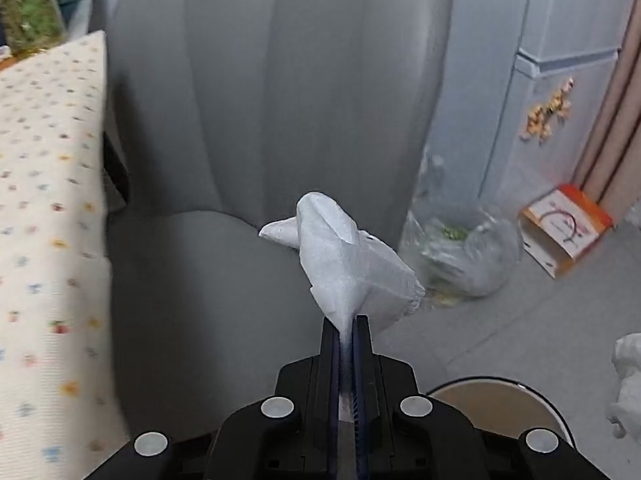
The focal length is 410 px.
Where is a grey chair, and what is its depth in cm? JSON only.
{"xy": [289, 67], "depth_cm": 42.1}
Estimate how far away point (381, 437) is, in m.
0.073
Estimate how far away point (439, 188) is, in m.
1.091
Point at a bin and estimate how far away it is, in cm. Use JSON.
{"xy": [500, 405], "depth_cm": 47.4}
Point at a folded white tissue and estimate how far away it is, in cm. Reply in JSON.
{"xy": [348, 258], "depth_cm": 12.1}
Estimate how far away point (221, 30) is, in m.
0.447
